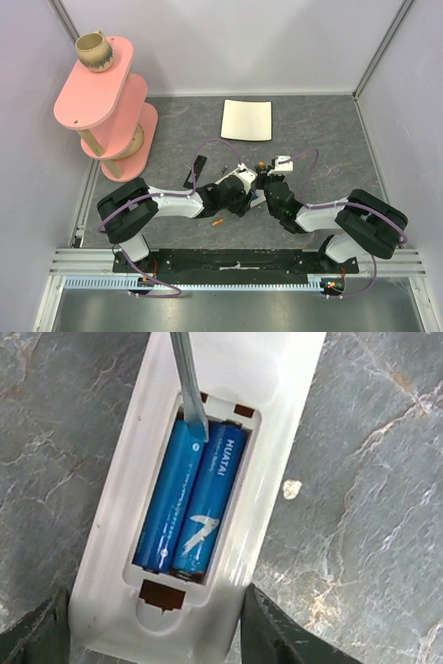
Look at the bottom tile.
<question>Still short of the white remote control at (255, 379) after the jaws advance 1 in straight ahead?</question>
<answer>Yes.</answer>
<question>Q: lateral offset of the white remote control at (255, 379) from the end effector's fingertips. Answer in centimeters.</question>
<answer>Right by 2.9 cm.</answer>
